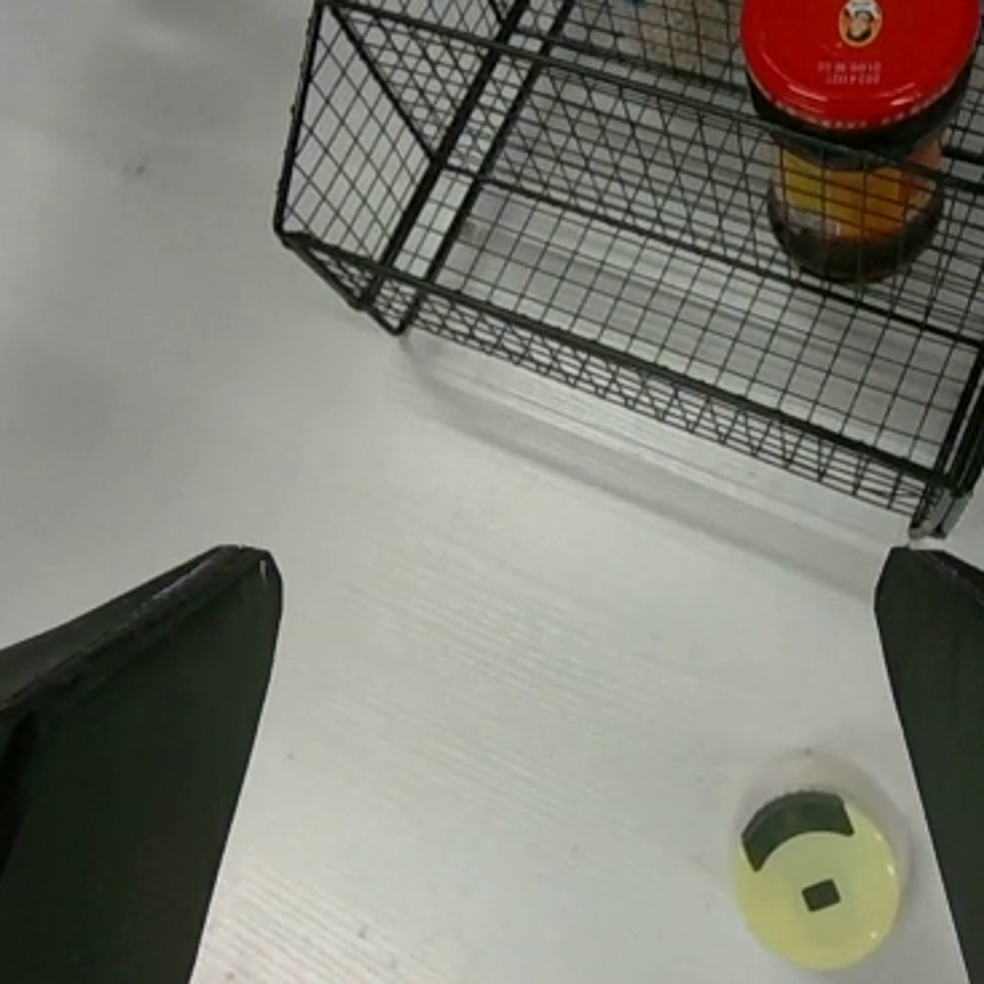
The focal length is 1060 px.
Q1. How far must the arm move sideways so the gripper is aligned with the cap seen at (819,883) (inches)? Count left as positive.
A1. -2.7

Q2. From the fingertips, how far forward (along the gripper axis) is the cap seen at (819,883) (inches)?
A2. 0.5

